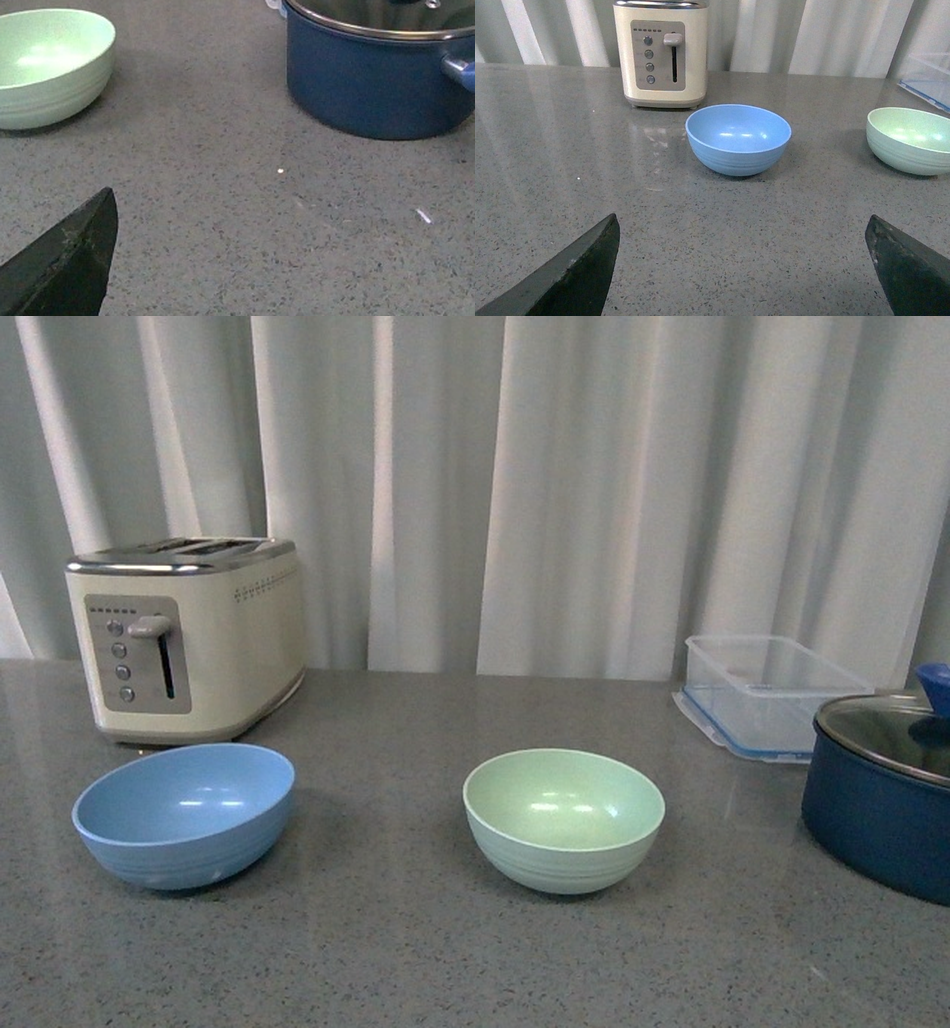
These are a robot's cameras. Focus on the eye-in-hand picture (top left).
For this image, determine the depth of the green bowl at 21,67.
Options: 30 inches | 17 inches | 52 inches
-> 17 inches
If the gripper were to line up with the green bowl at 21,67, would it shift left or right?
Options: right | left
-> left
